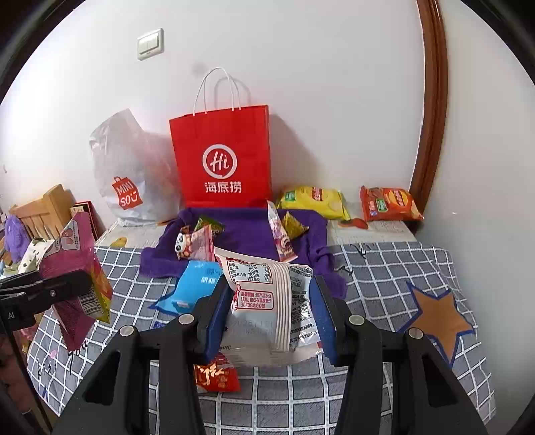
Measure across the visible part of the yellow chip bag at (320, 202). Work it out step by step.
Real span ≈ 16.4 cm
Edges: (281, 197), (343, 205)
Span in pixels = √((343 − 281)² + (205 − 197)²) = 63 px
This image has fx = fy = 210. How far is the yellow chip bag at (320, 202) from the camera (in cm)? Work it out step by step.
Distance from the camera = focal length × real span ÷ span in pixels = 210 × 16.4 ÷ 63 = 54.7 cm
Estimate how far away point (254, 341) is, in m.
0.09
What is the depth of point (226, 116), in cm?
37.8
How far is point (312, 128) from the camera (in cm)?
48.9
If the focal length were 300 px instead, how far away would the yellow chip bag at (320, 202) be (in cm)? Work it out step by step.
Distance from the camera = focal length × real span ÷ span in pixels = 300 × 16.4 ÷ 63 = 78.1 cm
